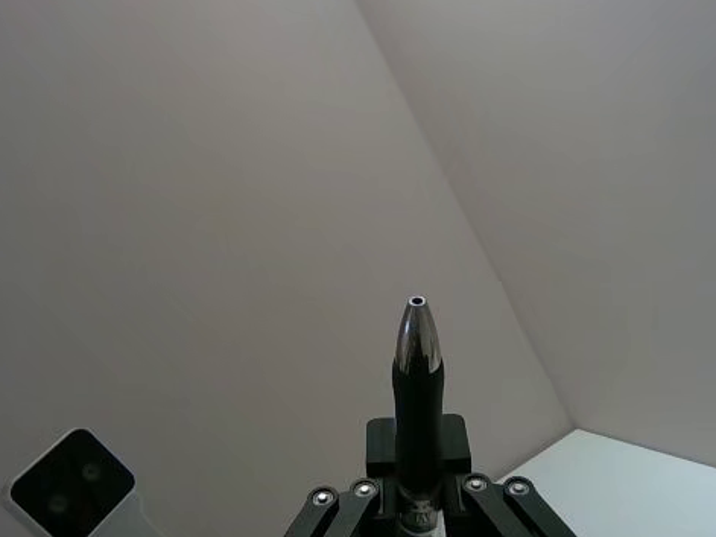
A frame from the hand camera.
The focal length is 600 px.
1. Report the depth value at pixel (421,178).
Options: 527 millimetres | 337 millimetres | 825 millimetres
825 millimetres
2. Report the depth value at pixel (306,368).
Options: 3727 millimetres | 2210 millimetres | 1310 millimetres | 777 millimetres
777 millimetres
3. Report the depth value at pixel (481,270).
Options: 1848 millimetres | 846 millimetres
846 millimetres
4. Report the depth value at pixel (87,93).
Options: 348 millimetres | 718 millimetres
718 millimetres
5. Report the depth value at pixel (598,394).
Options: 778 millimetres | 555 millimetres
778 millimetres
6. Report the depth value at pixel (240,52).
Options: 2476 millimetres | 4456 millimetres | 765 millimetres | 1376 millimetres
765 millimetres
